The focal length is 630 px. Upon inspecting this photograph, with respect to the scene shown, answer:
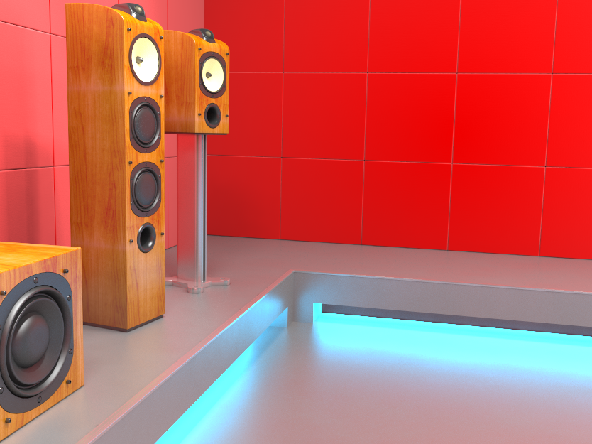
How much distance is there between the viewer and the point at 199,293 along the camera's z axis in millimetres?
2552

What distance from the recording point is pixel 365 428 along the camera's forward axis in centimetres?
196

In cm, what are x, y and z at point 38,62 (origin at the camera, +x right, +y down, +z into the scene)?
(-95, -59, 233)

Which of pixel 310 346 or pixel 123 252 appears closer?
pixel 123 252

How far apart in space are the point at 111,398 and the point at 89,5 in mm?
1187

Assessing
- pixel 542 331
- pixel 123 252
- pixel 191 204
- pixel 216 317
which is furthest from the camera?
pixel 542 331

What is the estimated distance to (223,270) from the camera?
2.98 m

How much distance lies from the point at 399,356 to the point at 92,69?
5.27ft

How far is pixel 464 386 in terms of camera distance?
2.30 metres

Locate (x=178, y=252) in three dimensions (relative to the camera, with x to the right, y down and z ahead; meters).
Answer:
(-0.50, 0.13, 2.69)

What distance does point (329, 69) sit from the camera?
3.63 meters

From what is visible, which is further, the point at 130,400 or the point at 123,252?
the point at 123,252

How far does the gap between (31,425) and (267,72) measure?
2703 millimetres

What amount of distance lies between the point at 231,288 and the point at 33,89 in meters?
1.08

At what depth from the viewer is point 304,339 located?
2780 millimetres

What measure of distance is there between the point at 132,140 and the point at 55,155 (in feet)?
2.05

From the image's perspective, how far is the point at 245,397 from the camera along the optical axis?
85.6 inches

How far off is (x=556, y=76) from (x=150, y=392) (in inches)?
109

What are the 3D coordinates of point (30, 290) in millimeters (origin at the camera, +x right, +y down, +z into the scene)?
(-584, 150, 1399)

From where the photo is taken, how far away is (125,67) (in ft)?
6.35

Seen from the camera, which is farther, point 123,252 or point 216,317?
point 216,317

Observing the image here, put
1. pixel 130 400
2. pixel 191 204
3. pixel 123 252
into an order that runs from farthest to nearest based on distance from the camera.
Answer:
1. pixel 191 204
2. pixel 123 252
3. pixel 130 400

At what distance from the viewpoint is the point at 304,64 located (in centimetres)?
366
